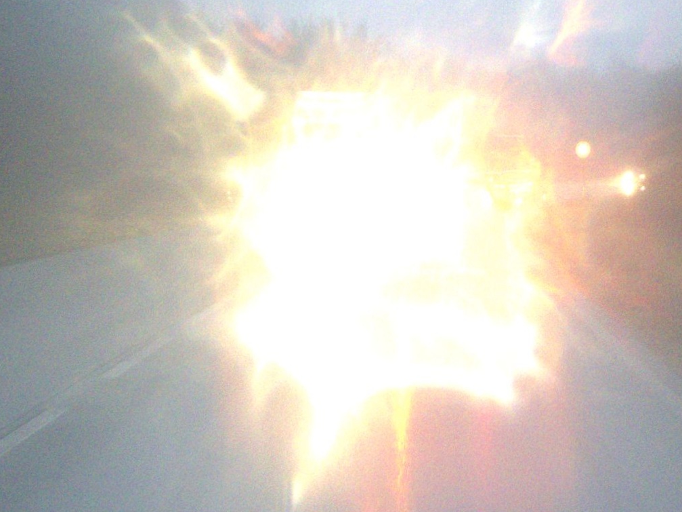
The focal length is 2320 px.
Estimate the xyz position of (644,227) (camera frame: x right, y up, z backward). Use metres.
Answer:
(2.61, 0.24, -19.85)

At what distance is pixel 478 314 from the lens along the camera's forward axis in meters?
29.1

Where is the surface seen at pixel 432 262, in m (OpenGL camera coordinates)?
(1.15, -0.07, -29.13)

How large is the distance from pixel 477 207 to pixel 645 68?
959cm

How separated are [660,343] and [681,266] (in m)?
1.44

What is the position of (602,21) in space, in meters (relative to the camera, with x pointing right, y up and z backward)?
(2.26, 2.01, -19.96)

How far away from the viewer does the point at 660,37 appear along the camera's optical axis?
19.7 m

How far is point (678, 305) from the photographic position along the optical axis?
64.9 ft

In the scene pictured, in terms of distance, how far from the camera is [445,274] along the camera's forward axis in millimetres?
29032

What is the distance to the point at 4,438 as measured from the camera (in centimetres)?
1250

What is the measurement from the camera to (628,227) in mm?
19826

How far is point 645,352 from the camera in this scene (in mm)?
19724

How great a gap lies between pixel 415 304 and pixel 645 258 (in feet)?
31.1

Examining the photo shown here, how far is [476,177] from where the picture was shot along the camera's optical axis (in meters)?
29.3

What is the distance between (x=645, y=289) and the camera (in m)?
19.7
